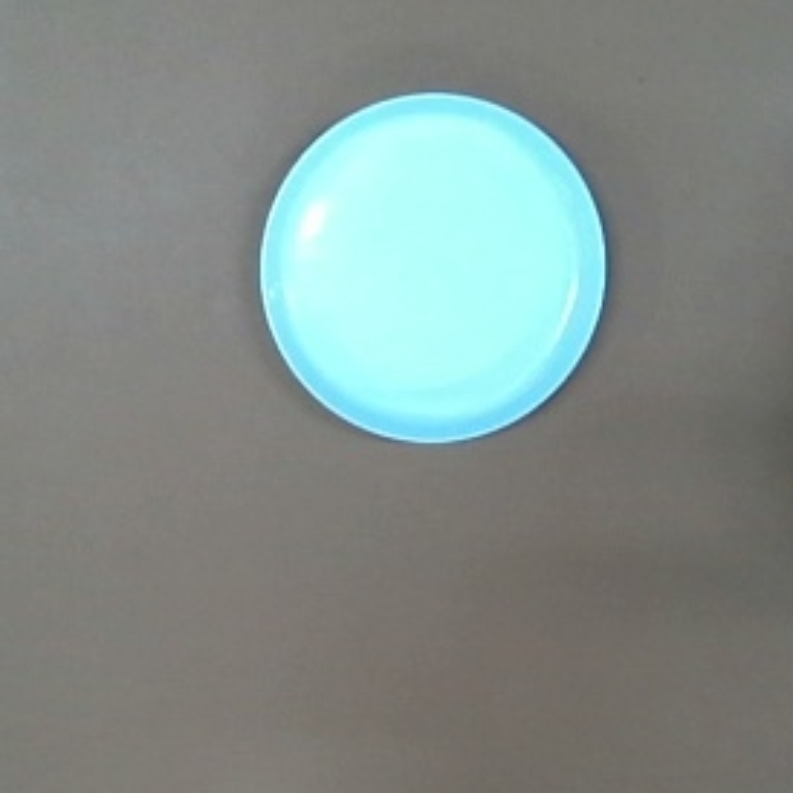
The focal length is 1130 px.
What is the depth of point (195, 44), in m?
0.607
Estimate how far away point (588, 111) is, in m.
0.607
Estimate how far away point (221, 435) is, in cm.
64.3
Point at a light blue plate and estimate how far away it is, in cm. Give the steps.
Position in the image: (435, 267)
Endpoints: (434, 94), (434, 441)
Size in the image = 441 - 94 = 347 px
Actual size ≈ 18.6 cm
Distance from the camera = focal length * actual size / size in the image = 1130 * 18.6 / 347 = 60.6 cm
